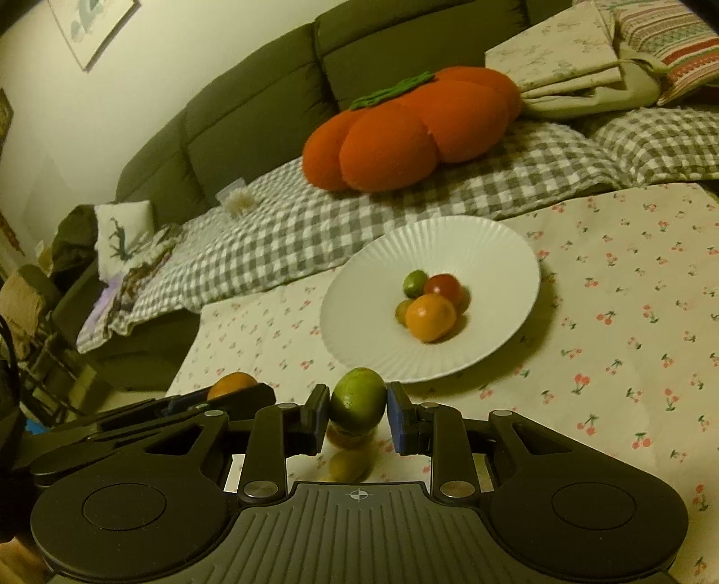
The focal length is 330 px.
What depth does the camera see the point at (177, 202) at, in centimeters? 108.2
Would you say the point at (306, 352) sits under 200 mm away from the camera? no
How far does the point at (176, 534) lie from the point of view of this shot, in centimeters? 4.0
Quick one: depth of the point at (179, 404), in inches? 7.4
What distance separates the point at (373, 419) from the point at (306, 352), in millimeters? 263
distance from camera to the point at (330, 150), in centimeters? 42.2
